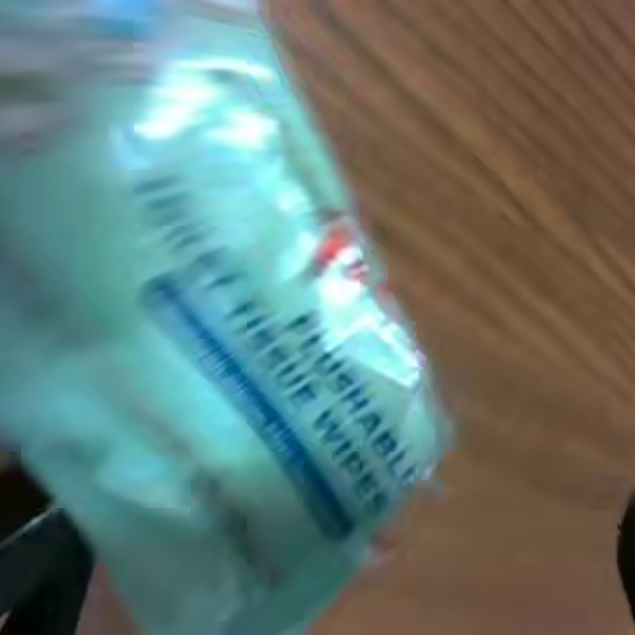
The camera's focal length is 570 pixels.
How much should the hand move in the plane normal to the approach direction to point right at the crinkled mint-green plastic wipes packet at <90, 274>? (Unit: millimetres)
Shift 46 millimetres to the left and 37 millimetres up.
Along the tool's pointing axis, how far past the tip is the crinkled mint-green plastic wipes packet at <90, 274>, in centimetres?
Roughly 2.0 centimetres ahead of the tips.
